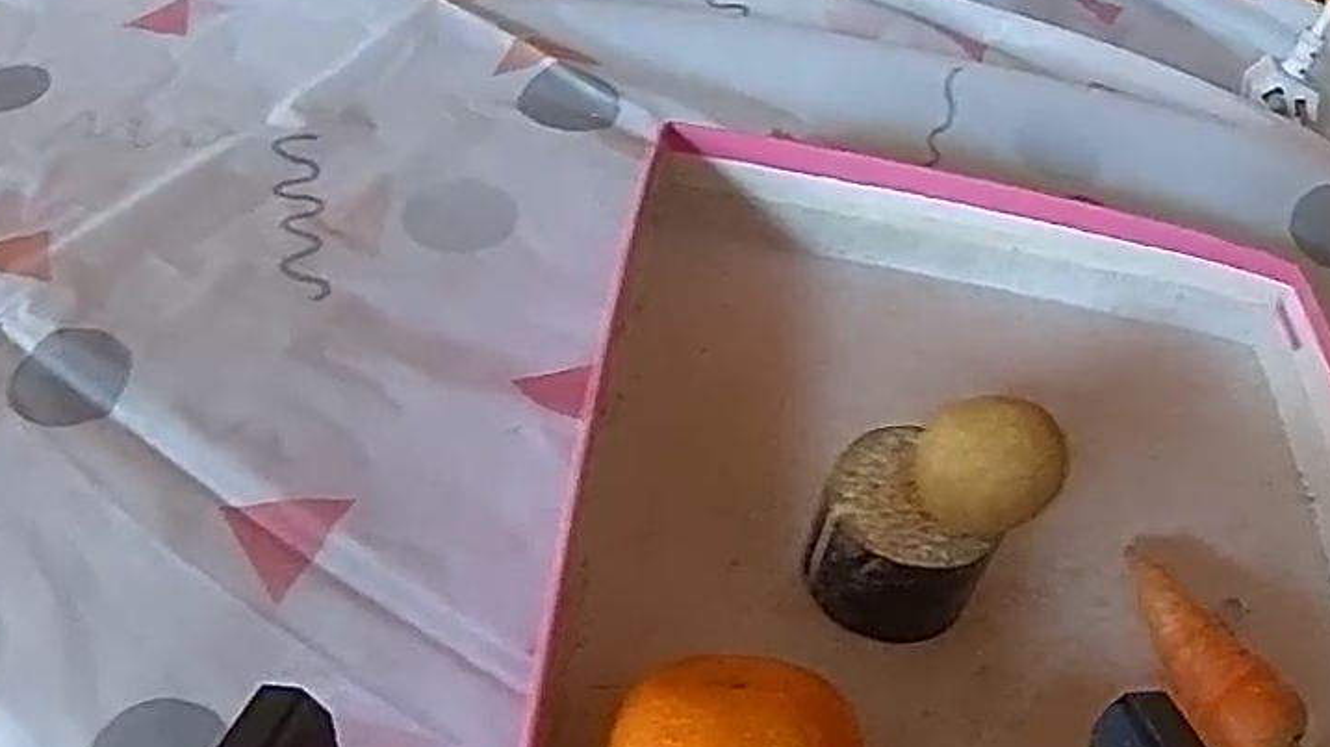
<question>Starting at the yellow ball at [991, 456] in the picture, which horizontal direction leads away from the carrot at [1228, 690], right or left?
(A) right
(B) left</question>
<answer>(B)</answer>
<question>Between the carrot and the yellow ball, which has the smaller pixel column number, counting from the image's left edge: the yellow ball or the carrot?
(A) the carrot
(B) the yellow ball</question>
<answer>(B)</answer>
